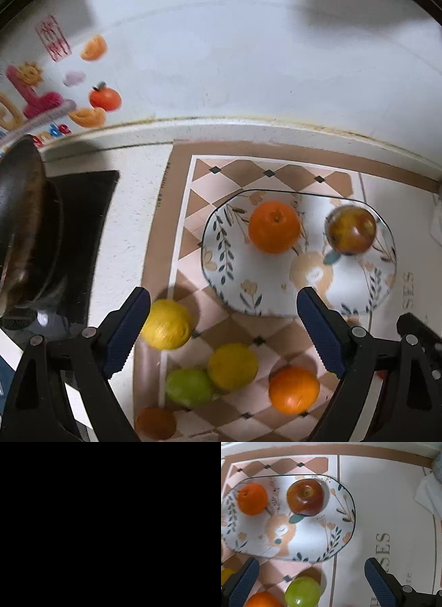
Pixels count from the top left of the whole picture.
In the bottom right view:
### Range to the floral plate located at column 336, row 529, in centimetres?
About 24.7 centimetres.

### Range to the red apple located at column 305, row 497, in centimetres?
About 21.4 centimetres.

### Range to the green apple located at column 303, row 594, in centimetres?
About 19.3 centimetres.

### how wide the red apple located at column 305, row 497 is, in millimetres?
Around 59 millimetres across.

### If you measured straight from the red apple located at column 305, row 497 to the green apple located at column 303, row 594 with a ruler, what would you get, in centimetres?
Around 14.6 centimetres.

